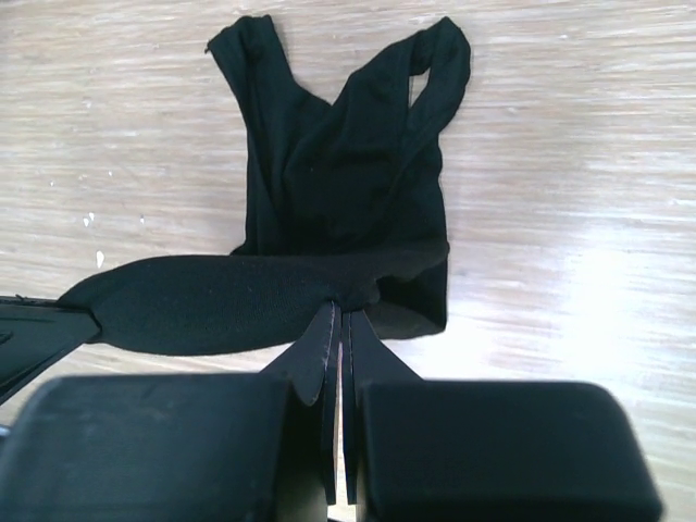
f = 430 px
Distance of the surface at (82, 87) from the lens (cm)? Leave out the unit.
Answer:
42.4
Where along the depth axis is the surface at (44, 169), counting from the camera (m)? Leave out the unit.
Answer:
0.452
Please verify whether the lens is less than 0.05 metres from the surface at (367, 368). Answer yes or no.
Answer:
No
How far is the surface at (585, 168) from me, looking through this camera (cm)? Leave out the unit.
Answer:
30.1
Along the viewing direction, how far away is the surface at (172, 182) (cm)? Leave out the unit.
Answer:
40.5
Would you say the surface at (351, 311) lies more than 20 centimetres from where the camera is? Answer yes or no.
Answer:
No
